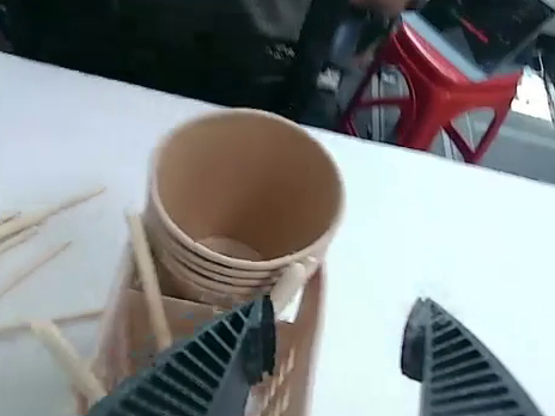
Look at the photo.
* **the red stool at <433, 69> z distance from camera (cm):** 111.6
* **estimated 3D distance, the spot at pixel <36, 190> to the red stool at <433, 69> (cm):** 90.5
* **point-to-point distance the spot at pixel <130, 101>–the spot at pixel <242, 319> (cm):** 38.9
